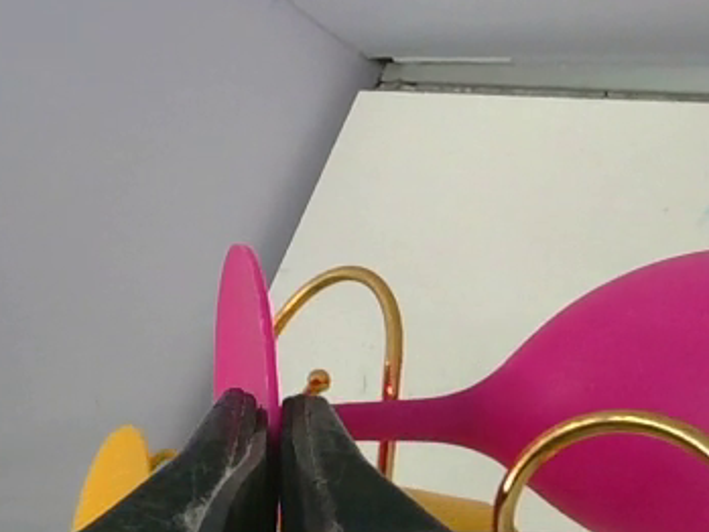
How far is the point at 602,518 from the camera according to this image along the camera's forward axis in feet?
0.61

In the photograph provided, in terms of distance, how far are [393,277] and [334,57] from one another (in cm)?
28.8

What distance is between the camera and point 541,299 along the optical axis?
0.59 metres

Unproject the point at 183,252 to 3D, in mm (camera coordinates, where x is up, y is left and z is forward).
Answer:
(14, 180, 828)

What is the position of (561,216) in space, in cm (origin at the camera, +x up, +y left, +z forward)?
(3.6, -15.3, 60.9)

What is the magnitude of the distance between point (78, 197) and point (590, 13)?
47.5cm

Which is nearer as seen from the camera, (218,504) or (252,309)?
(218,504)

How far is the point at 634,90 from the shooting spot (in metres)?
0.61

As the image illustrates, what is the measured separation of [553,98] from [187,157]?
0.36 metres

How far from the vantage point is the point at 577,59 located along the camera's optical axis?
2.197ft

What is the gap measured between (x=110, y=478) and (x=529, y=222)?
16.85 inches

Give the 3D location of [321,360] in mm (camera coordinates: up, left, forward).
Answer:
(-89, 32, 749)

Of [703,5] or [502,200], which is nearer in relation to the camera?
[703,5]

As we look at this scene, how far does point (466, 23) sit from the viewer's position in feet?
2.32

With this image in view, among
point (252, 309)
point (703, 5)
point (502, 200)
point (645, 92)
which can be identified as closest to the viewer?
point (252, 309)

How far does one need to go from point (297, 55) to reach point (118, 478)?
25.51 inches

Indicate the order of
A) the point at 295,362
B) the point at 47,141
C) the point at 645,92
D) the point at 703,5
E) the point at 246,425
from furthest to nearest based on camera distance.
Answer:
the point at 295,362 → the point at 47,141 → the point at 645,92 → the point at 703,5 → the point at 246,425

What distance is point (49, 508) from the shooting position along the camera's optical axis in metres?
0.81

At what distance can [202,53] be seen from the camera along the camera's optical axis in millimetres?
789

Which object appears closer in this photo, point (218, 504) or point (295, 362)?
point (218, 504)

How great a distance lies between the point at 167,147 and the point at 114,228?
9.7 cm

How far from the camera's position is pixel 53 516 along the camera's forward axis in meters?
0.81

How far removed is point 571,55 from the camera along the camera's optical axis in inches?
26.44
